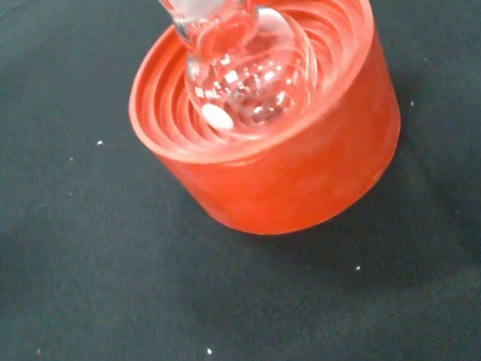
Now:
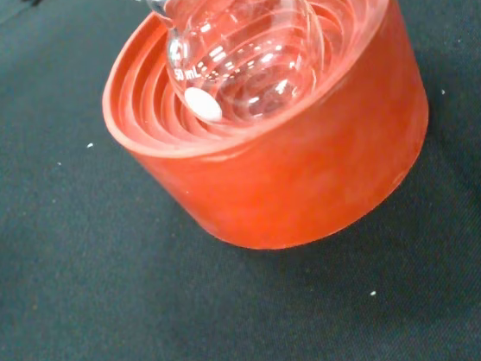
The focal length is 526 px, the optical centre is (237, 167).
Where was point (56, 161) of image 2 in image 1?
[68, 157]
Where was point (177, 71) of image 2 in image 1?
[198, 89]
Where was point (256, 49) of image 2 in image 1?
[262, 70]
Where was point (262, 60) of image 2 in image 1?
[265, 77]
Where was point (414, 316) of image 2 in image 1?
[390, 285]
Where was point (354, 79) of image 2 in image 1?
[346, 101]
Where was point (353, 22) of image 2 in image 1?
[342, 49]
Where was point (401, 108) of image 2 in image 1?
[380, 120]
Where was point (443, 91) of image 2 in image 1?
[412, 103]
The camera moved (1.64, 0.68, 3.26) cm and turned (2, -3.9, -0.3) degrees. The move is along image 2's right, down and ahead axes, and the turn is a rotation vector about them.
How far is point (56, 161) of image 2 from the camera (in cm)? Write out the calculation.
In image 1: (68, 157)
Lens distortion: small
Without the rotation = (68, 157) rotated by (-2, 3.9, 0.3) degrees = (107, 175)
Disparity in x = 107 - 56 = 51 px
Pixels from centre = 107 - 237 = -130 px
Depth = (focal length × move right - pixels from centre × move ahead) / disparity = (526 × 1.64 - (-130) × 3.26) / 51 = (862.64 - (-423.8)) / 51 = 1286.44 / 51 = 25.2 cm
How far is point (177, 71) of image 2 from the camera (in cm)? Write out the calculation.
In image 1: (198, 89)
Lens distortion: small
Without the rotation = (198, 89) rotated by (-2, 3.9, 0.3) degrees = (234, 108)
Disparity in x = 234 - 177 = 57 px
Pixels from centre = 234 - 237 = -3 px
Depth = (focal length × move right - pixels from centre × move ahead) / disparity = (526 × 1.64 - (-3) × 3.26) / 57 = (862.64 - (-9.78)) / 57 = 872.42 / 57 = 15.3 cm
